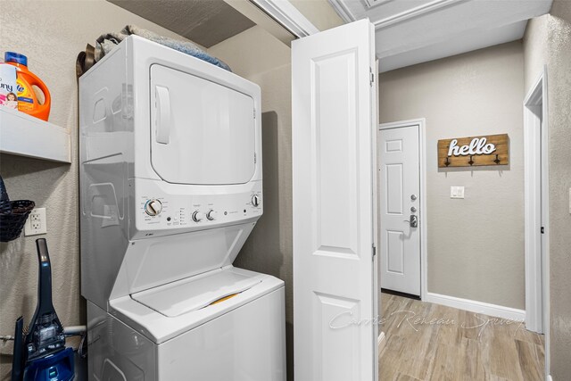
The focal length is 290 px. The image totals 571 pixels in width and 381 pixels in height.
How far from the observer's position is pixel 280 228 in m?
1.76

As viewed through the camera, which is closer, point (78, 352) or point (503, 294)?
point (78, 352)

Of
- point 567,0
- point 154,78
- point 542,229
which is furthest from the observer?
point 542,229

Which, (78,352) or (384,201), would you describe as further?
(384,201)

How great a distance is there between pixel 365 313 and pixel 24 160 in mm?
1716

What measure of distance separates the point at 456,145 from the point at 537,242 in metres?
1.14

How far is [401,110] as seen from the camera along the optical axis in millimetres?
3379

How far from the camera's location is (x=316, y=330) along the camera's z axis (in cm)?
149

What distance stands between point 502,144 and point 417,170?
0.81m

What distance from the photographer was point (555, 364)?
1702mm

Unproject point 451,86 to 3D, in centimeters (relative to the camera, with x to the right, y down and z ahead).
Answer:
(179, -112, 309)

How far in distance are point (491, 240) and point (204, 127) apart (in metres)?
3.05

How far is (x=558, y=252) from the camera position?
164 cm

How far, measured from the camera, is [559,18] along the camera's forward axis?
1.43 m

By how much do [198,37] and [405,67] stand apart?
2.42 metres

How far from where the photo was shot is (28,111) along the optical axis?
1.13 m

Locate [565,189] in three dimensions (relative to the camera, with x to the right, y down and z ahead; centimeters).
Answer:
(144, 0, 148)

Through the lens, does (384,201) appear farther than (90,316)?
Yes

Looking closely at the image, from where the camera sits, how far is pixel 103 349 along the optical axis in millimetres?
1277

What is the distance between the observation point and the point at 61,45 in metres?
1.43

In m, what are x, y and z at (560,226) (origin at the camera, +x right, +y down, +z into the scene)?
(1.52, 0.20, 1.59)

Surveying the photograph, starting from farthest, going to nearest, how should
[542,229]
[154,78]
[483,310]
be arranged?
[483,310] > [542,229] > [154,78]

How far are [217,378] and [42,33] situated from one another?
5.78ft
